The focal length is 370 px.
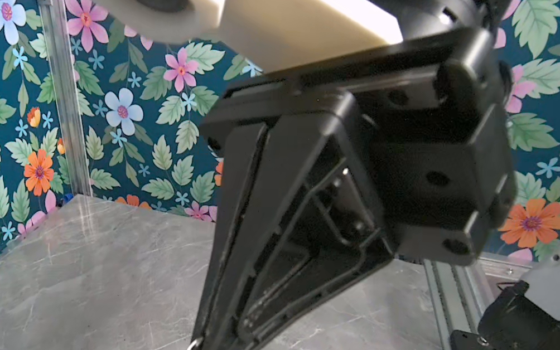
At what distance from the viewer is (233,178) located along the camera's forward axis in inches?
5.34

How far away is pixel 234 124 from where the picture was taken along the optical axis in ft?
0.494

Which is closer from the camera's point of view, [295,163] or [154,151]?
[295,163]

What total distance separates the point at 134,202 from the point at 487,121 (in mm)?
816

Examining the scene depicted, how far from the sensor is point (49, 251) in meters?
0.589

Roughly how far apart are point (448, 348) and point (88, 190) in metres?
0.750

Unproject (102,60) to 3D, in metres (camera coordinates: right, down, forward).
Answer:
(-0.352, -0.213, 0.720)

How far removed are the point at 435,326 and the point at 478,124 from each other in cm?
54.5

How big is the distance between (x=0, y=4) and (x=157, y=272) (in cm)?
49.2

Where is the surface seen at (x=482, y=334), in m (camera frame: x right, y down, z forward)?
(0.211, 0.164, 0.447)

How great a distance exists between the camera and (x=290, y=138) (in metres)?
0.125

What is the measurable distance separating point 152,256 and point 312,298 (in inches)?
21.38

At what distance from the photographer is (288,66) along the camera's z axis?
150 mm

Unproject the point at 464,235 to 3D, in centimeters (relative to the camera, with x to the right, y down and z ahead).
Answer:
(5.5, 1.9, 13.2)

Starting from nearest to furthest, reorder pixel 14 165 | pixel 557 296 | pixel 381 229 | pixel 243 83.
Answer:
pixel 381 229, pixel 243 83, pixel 557 296, pixel 14 165

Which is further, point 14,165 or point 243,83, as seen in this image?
point 14,165

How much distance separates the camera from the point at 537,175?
0.709m

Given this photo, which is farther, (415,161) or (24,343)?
(24,343)

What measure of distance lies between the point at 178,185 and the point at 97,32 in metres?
0.319

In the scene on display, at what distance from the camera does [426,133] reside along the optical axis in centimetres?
12.7

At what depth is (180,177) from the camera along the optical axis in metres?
0.793

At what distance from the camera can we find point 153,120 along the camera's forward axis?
2.469 ft

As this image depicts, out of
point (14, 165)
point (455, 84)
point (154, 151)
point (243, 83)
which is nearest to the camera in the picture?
point (455, 84)
